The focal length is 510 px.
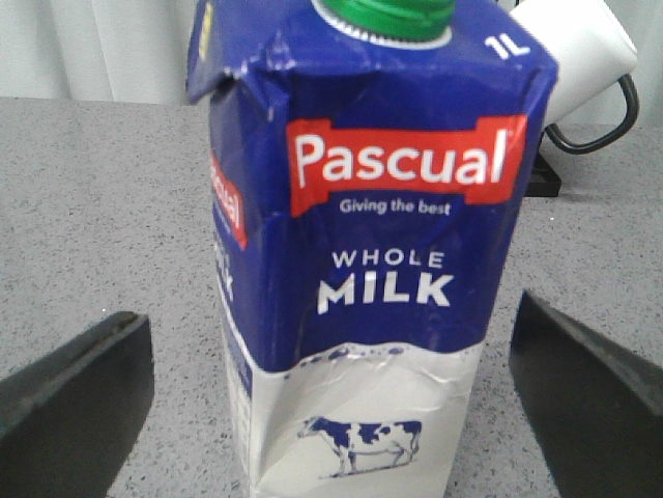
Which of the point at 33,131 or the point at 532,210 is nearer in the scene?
the point at 532,210

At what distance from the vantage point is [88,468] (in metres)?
0.076

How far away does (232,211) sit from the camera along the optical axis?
0.130 m

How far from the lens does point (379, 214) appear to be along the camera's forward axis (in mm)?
119

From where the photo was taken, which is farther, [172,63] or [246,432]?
[172,63]

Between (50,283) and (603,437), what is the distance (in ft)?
1.092

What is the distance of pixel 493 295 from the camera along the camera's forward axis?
13.8cm

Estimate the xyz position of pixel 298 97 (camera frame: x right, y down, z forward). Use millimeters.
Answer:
(-7, -25, 100)

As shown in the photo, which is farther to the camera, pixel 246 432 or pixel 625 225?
pixel 625 225

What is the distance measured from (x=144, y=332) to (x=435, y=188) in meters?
0.068

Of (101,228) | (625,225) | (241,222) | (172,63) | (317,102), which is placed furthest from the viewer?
(172,63)

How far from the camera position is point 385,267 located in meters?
0.127

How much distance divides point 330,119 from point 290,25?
0.067 feet

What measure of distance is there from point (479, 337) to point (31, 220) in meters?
0.358

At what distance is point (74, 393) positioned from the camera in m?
0.072

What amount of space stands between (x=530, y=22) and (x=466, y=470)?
0.288 m

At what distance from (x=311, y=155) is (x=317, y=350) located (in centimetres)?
5.5

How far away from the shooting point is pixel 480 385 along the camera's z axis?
27.1 cm

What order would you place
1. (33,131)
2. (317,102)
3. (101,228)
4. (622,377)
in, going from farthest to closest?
1. (33,131)
2. (101,228)
3. (317,102)
4. (622,377)

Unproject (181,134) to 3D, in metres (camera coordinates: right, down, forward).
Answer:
(-0.152, -0.092, 0.514)

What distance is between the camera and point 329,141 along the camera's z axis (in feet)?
0.348

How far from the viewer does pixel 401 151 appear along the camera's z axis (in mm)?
111

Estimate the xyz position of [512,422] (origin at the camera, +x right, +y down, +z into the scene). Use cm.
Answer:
(8.9, 9.7, 25.3)
